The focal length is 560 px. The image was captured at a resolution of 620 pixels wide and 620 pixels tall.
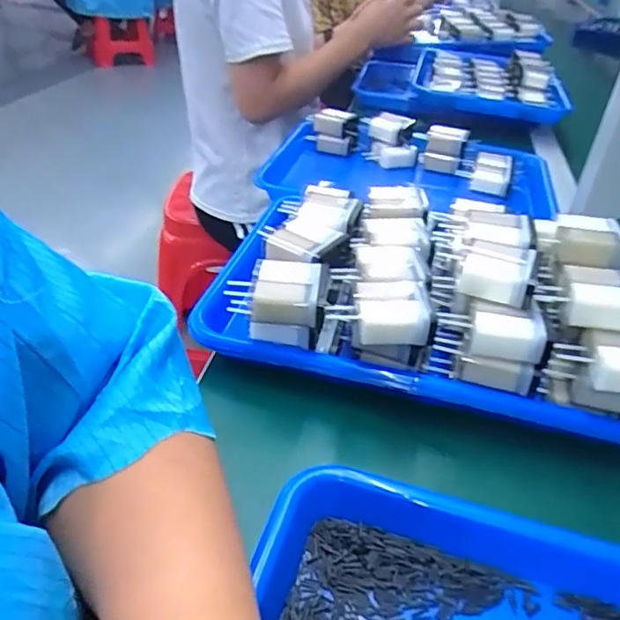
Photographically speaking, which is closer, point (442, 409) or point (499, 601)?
point (499, 601)

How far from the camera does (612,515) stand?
35.4 centimetres

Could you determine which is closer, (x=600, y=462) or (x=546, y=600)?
(x=546, y=600)

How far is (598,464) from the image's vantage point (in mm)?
365

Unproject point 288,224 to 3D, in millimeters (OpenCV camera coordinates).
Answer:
(-17, -66, 434)

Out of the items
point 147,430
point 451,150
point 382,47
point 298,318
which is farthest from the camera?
point 382,47

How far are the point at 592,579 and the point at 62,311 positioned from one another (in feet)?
0.95

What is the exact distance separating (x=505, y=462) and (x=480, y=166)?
444 millimetres

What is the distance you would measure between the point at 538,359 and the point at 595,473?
0.09 meters

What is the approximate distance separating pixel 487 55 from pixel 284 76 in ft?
1.46

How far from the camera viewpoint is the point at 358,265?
1.313ft

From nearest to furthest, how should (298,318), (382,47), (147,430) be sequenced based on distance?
(147,430) < (298,318) < (382,47)

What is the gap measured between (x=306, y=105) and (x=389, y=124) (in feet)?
0.78

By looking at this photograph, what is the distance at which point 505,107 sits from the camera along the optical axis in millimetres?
846

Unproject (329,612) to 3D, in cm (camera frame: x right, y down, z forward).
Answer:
(1.0, 14.6, 27.2)

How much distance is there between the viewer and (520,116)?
33.56 inches

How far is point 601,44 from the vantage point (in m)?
1.73

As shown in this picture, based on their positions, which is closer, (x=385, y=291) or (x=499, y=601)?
(x=499, y=601)

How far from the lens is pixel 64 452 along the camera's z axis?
0.25 meters

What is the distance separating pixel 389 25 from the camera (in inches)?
38.55

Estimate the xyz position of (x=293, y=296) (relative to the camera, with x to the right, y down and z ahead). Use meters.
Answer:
(-0.010, -0.009, 0.363)

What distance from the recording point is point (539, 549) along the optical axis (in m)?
0.29

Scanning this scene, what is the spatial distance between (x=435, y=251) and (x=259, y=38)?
0.57 m
